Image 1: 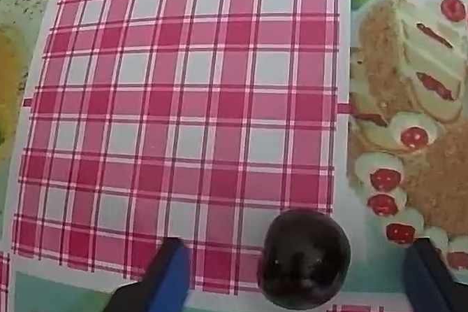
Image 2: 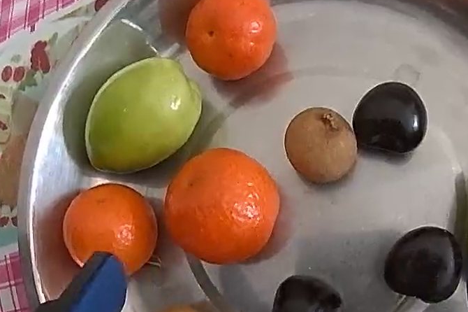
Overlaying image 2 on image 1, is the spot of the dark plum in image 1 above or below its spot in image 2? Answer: below
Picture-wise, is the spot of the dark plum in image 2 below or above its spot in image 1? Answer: above
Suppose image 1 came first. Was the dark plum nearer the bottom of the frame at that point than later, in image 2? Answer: yes
